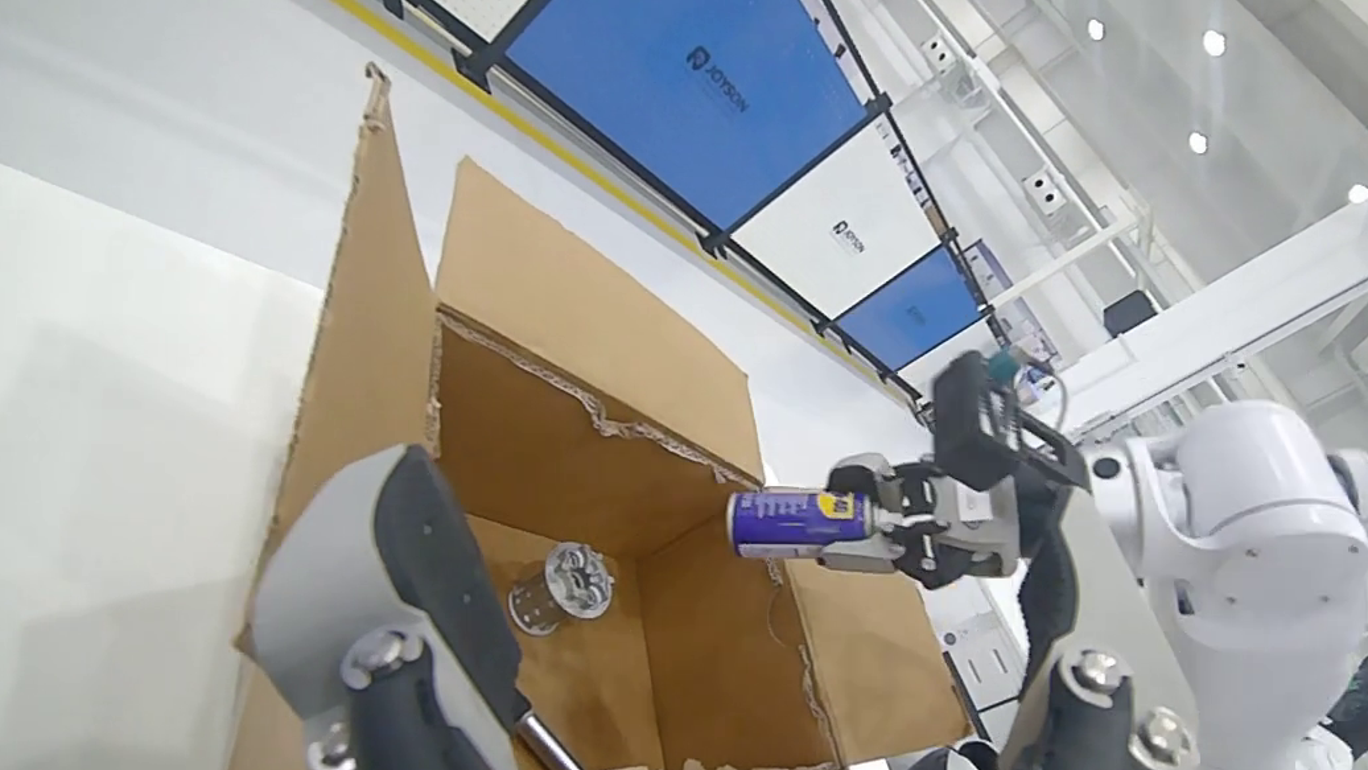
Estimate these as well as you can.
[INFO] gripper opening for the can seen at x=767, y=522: 44 mm
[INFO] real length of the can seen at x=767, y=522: 97 mm
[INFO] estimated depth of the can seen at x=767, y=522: 417 mm
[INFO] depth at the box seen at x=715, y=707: 492 mm
